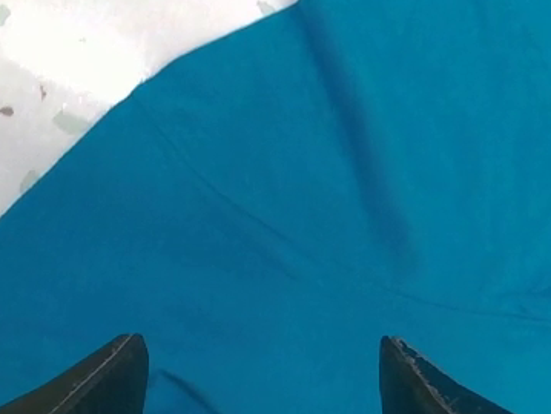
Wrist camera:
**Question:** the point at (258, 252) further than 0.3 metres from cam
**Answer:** No.

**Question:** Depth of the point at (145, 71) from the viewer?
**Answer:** It's 0.222 metres away.

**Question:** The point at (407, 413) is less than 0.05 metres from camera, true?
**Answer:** No.

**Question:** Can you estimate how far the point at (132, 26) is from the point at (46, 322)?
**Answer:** I get 0.112 metres.

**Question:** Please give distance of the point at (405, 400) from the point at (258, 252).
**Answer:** The distance is about 0.126 metres.

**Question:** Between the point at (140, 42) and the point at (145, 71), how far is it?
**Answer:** They're about 0.010 metres apart.

